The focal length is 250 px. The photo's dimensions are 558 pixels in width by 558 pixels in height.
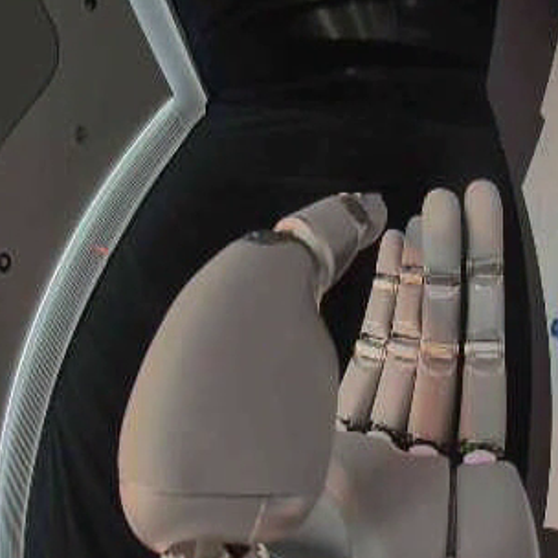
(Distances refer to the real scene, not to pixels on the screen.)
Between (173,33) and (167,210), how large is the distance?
1153 mm

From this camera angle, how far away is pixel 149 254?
3.741 ft

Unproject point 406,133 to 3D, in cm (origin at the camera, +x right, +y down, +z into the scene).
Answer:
(51.3, -49.3, 86.9)

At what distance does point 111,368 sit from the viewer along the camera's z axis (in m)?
0.935

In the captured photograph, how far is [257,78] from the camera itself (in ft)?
4.801

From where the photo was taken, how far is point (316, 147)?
3.337 ft

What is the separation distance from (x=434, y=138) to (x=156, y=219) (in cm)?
135.1

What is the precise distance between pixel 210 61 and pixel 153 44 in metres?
0.426

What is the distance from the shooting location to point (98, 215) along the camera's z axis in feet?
3.994

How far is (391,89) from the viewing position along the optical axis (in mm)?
1013

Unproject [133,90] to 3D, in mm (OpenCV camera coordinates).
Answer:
(-976, -961, 1306)

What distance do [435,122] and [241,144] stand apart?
0.954 meters

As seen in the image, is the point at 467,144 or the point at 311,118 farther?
the point at 311,118

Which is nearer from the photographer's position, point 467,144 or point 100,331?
point 467,144

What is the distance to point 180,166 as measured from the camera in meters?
1.396

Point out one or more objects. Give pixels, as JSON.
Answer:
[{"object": "bare palm", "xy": [424, 397]}]

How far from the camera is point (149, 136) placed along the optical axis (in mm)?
1435
